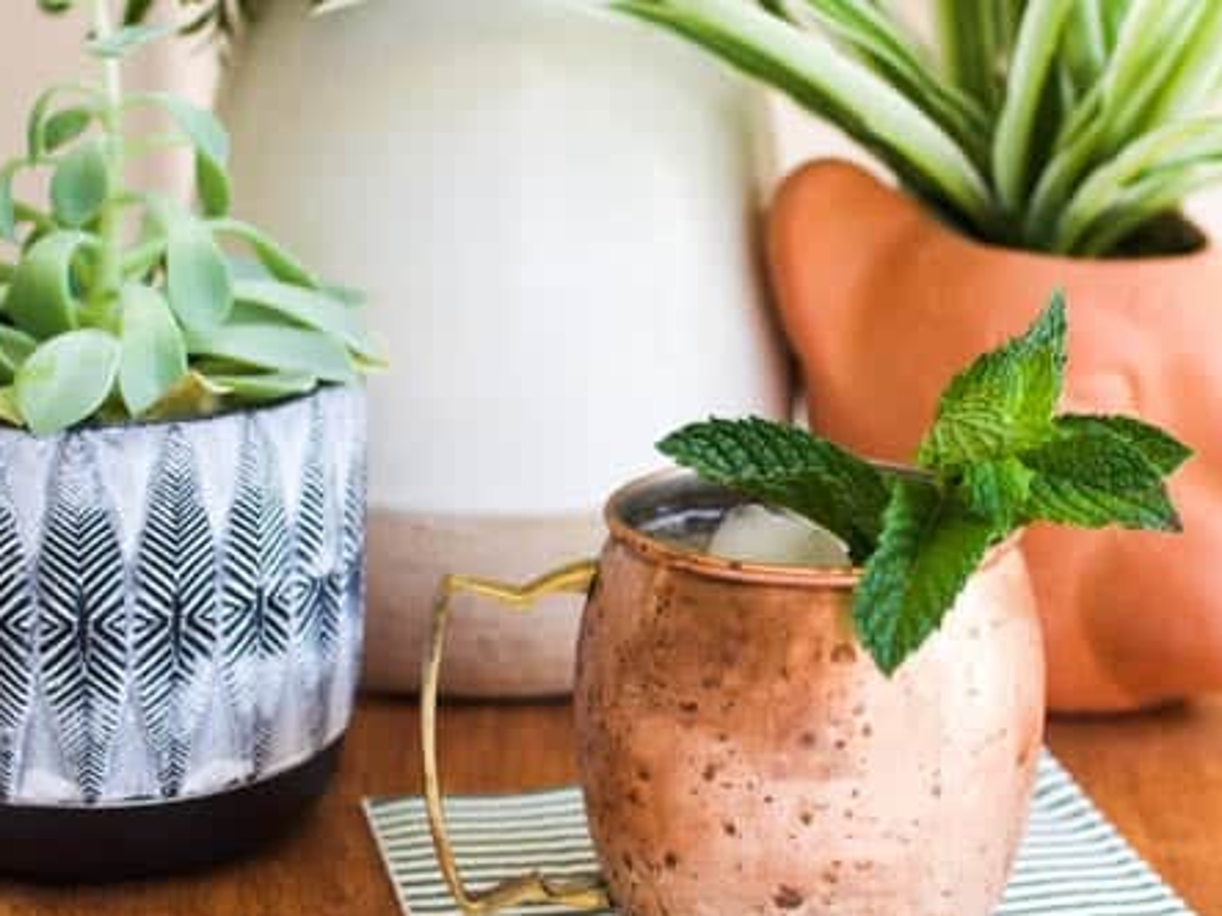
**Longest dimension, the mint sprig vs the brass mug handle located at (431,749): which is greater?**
mint sprig

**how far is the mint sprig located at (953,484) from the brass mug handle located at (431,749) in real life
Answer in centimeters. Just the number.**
11.9

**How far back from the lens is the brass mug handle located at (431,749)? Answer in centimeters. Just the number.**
70.3

